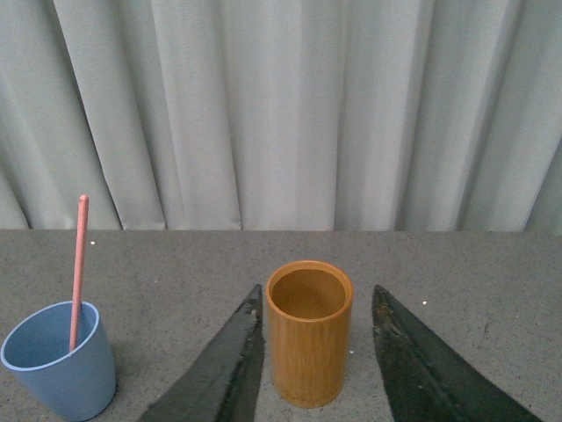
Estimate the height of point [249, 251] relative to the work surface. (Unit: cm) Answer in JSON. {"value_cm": 0.0}
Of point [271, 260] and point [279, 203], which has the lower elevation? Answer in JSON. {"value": "point [271, 260]"}
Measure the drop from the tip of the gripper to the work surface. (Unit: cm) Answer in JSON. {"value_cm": 28.1}
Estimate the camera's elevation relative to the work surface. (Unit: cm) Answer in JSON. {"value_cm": 35.2}
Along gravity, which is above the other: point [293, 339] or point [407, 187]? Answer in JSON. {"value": "point [293, 339]"}
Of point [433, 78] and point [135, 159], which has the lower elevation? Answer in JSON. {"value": "point [135, 159]"}
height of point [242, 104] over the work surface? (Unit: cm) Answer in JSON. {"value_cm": 22.1}
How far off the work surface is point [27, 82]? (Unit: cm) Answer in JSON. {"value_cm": 26.6}
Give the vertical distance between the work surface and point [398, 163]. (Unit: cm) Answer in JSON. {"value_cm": 12.6}
